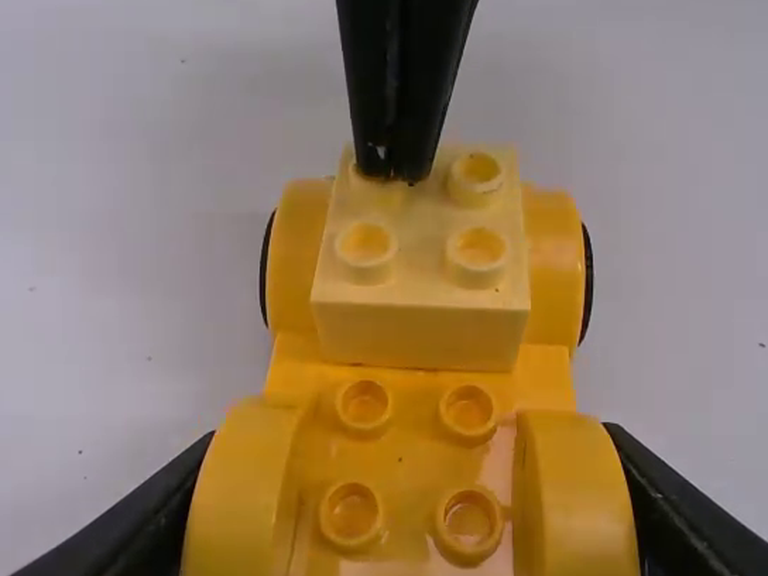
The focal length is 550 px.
Question: The yellow block located at (421,276): lateral and vertical shift needed to align the TCP (cm)?
Answer: right by 0.2 centimetres; up by 3.3 centimetres

Question: If I'm looking through this camera, how far away is the yellow block located at (421,276) (cm)?
Answer: 8.4 centimetres

